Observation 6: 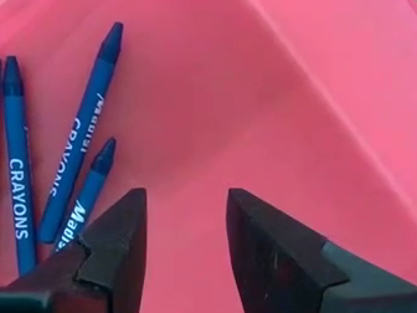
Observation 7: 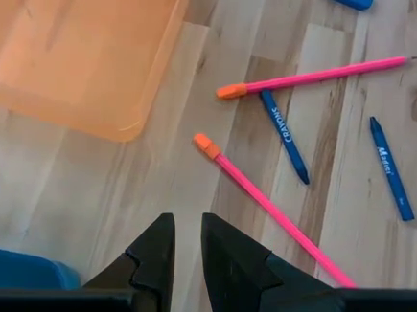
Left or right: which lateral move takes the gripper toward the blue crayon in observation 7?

Right.

